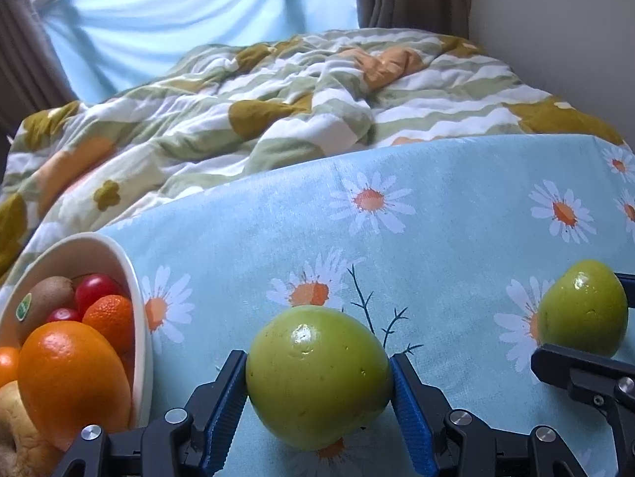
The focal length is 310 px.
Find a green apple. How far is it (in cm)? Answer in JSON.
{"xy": [317, 371], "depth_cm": 9.2}
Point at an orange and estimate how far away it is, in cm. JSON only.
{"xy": [73, 385], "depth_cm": 7.8}
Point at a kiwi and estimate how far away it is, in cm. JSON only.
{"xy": [59, 293], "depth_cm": 15.0}
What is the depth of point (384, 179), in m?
0.20
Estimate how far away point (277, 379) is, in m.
0.09
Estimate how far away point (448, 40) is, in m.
0.69
